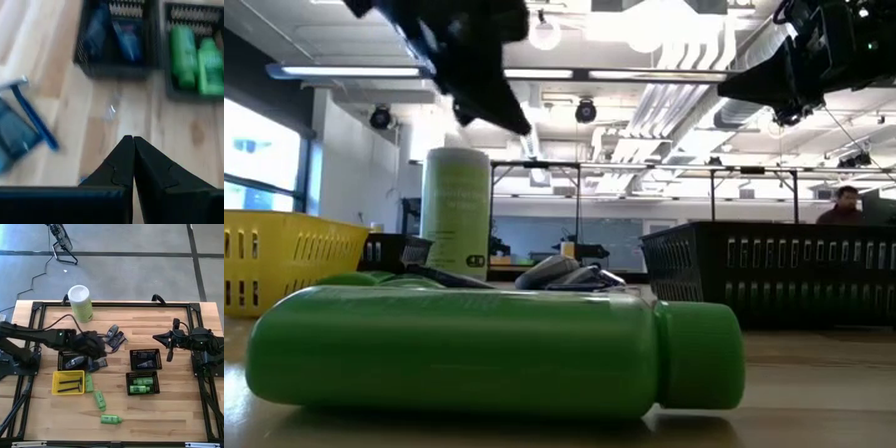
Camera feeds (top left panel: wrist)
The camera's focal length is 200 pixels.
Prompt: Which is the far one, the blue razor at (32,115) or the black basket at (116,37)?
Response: It would be the black basket.

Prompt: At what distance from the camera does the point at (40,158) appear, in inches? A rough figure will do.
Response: About 10in.

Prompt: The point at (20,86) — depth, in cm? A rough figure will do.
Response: 29cm, roughly.

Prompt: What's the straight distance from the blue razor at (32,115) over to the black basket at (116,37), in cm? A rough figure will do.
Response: Around 17cm, point to point.

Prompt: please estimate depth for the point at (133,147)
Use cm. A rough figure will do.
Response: About 9cm.

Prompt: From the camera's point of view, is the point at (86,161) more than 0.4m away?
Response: no

